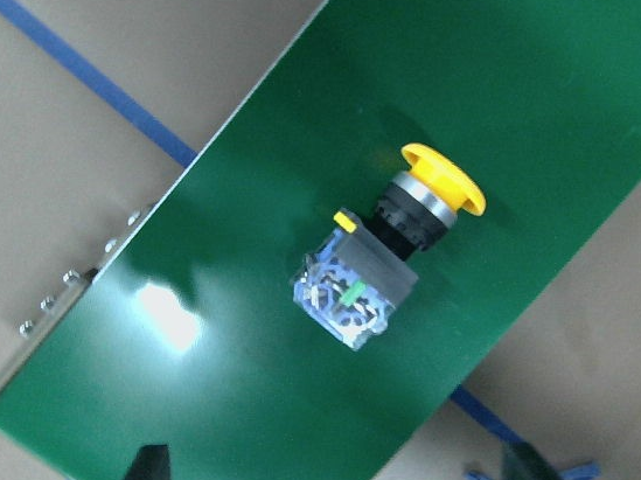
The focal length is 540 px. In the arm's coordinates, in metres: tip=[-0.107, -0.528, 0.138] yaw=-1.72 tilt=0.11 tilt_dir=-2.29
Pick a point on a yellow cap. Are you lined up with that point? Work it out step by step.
Yellow cap: at (431, 168)
Spot straight below the gripper: (309, 361)
Error right in the image ≈ 0.045 m
Error up in the image ≈ 0.083 m
Image right, in the arm's axes = (cos(yaw), sin(yaw)) = (cos(-1.72), sin(-1.72)) = (-0.149, -0.989)
Image up, in the arm's axes = (-sin(yaw), cos(yaw)) = (0.989, -0.149)
Move = error right × image right + error up × image up = 0.045 × (-0.149, -0.989) + 0.083 × (0.989, -0.149) = (0.075, -0.057) m
Target = tip + move = (-0.107, -0.528) + (0.075, -0.057) = (-0.032, -0.585) m
Length of the move = √(0.075² + (-0.057)²) = 0.094 m
Lined up (within 0.02 m)? 0.094 ≥ 0.02, so no
